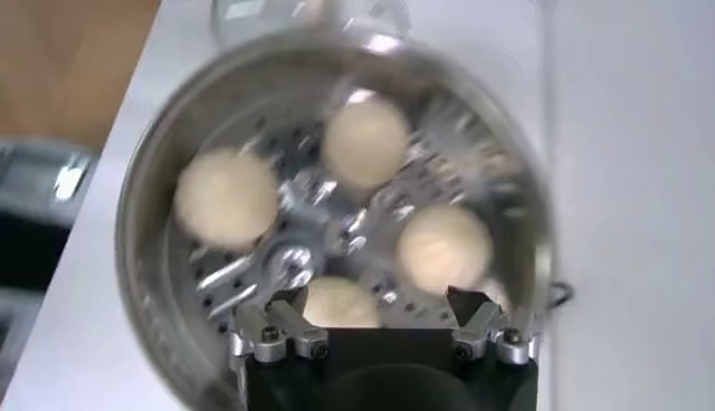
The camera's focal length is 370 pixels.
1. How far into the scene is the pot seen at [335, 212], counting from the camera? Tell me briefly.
Depth: 31.8 cm.
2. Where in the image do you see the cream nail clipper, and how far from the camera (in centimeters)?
This photo doesn't show any cream nail clipper.
